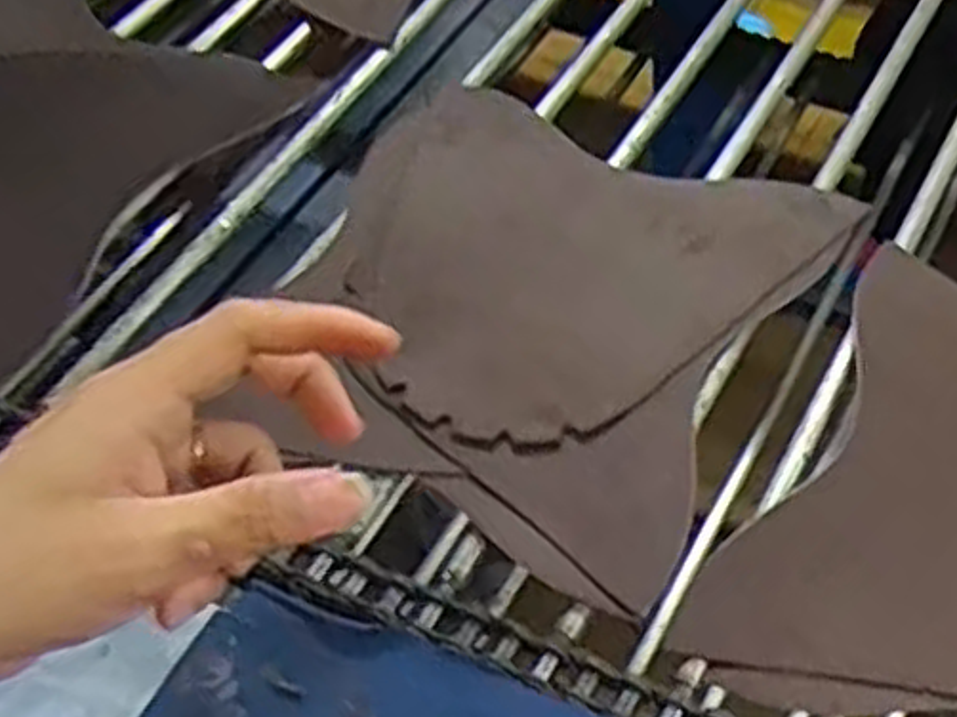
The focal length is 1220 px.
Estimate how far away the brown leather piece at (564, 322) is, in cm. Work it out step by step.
Opposite edges: (804, 186), (586, 604)
Real size ≈ 24.0 cm
Size in pixels = √((804 - 586)² + (604 - 186)²) = 471 px
Distance = focal length × real size / size in pixels = 1220 × 24.0 / 471 = 62.2 cm
